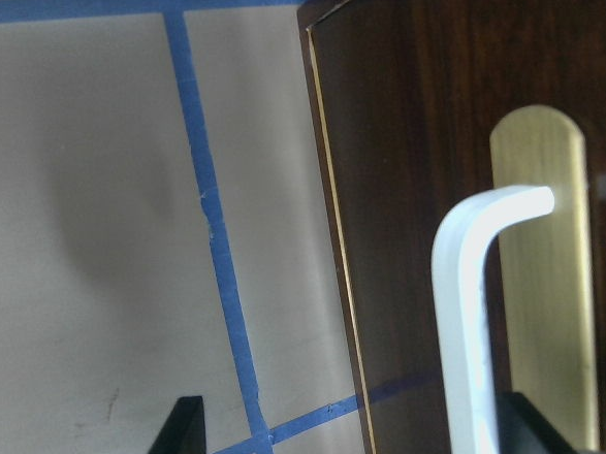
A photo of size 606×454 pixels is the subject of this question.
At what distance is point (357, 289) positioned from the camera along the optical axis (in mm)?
263

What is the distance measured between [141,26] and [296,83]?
81 mm

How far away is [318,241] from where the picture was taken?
27.6cm

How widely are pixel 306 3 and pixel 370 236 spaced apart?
0.405ft

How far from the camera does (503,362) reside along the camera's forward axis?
0.158 metres

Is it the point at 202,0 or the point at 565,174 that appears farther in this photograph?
the point at 202,0

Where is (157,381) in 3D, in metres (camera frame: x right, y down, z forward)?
(-0.076, 0.081, 0.251)

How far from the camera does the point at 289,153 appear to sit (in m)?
0.264

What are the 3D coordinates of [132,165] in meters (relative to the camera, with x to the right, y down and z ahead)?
(-0.083, -0.030, 0.235)

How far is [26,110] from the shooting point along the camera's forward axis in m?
0.217

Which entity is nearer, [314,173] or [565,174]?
[565,174]

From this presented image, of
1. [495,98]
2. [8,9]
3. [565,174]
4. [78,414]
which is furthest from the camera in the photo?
[78,414]

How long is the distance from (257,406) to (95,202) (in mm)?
142

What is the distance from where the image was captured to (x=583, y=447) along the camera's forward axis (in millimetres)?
134

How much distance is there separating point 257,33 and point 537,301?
189mm

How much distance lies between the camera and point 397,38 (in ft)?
0.598

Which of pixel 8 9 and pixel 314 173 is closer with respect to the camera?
pixel 8 9

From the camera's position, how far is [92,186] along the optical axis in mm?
230

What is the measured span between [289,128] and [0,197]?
0.142 m

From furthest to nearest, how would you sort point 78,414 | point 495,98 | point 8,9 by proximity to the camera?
point 78,414, point 8,9, point 495,98

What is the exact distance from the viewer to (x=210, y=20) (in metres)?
0.241

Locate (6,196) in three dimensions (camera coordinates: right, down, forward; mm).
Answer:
(-133, -14, 217)

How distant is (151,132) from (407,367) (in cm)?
17.0
